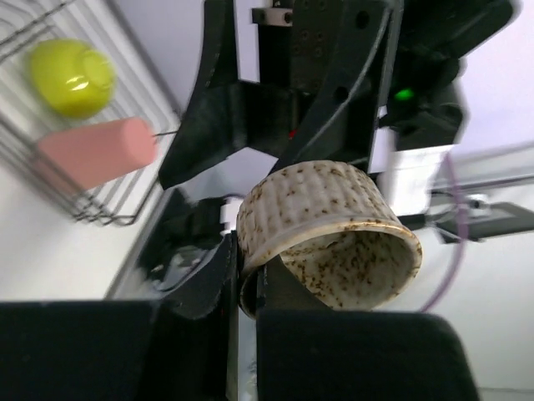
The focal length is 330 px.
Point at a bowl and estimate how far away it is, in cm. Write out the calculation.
Location: (73, 75)
Endpoints: (72, 39), (72, 118)
Span in the image = 118 - 39 = 79 px
Physical span ≈ 10.2 cm
Distance = focal length · physical span / span in the image = 330 · 10.2 / 79 = 42.6 cm
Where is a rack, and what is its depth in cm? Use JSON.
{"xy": [28, 21], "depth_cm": 44.2}
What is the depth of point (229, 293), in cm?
8.4
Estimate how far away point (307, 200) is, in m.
0.110
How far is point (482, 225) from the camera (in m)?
0.732
